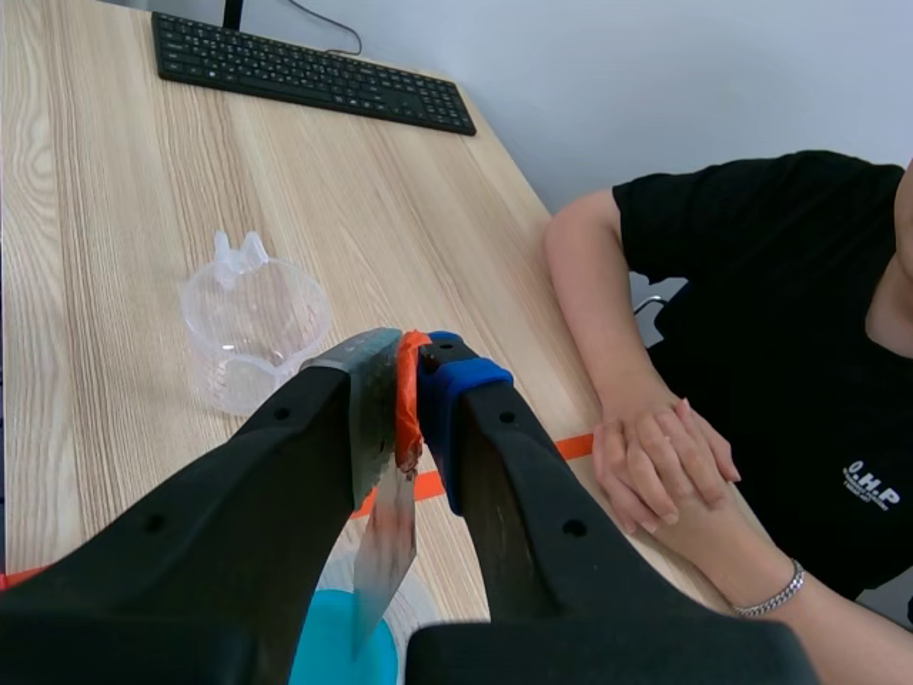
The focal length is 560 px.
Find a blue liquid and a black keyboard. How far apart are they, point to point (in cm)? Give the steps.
Blue liquid: at (324, 662), depth ≈ 31.0 cm
Black keyboard: at (197, 53), depth ≈ 63.9 cm
Gap across the image ≈ 56.2 cm
Depth gap = 63.9 - 31.0 = 32.9 cm
Straight-line distance = sqrt(gap across the image^2 + depth gap^2) = sqrt(56.2^2 + 32.9^2) = 65.1 cm
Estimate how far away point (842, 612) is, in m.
0.451
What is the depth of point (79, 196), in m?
0.466
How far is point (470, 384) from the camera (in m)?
0.102
